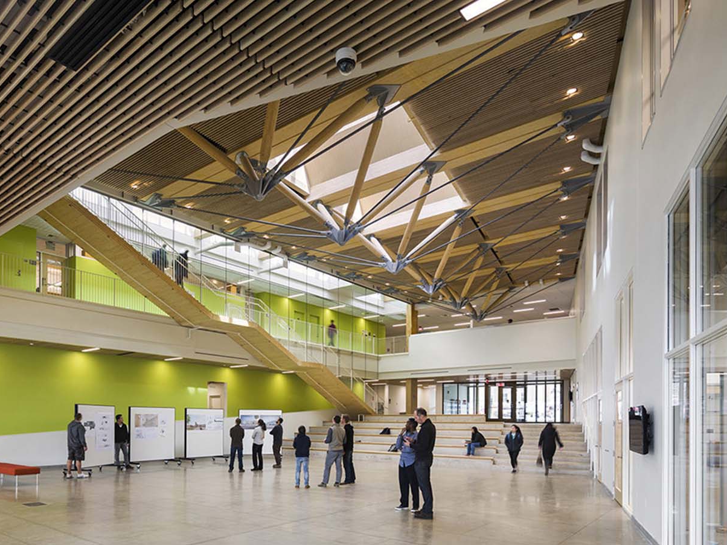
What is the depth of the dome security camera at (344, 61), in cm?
560.5
